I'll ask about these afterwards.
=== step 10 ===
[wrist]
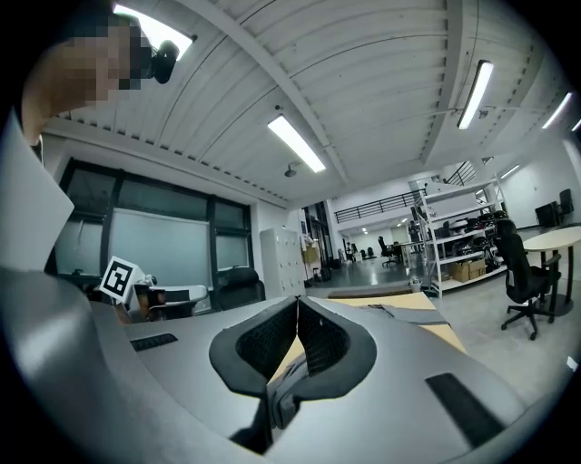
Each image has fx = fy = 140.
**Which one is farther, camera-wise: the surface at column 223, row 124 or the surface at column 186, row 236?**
the surface at column 186, row 236

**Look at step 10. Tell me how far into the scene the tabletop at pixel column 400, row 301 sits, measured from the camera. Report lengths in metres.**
around 0.78 meters

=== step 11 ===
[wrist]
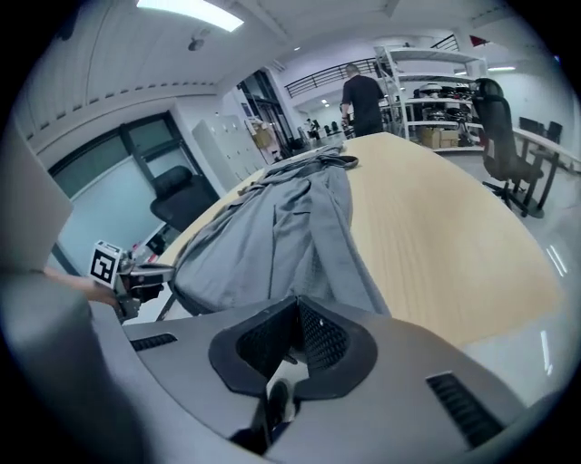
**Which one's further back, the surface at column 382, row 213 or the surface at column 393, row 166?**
the surface at column 393, row 166

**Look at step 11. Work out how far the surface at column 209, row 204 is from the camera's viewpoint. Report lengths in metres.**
around 1.03 meters

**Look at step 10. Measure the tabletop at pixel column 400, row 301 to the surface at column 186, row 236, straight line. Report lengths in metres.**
around 2.86 meters

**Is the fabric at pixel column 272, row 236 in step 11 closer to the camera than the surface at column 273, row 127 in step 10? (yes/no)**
yes

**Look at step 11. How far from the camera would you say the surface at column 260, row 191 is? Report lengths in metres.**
around 0.44 meters

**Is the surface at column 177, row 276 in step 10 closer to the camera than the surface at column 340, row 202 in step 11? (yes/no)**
no

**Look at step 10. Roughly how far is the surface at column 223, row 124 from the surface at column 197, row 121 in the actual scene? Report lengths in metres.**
around 0.33 meters

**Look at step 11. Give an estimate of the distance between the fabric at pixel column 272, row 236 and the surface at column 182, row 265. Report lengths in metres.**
around 0.24 meters

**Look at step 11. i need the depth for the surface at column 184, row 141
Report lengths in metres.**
around 1.80 meters

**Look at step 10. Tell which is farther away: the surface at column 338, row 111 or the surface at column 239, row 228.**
the surface at column 239, row 228

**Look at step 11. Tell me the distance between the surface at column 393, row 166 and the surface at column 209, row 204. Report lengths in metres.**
around 1.24 meters

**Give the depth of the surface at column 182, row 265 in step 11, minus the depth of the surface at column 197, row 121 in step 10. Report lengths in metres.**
-0.92 meters

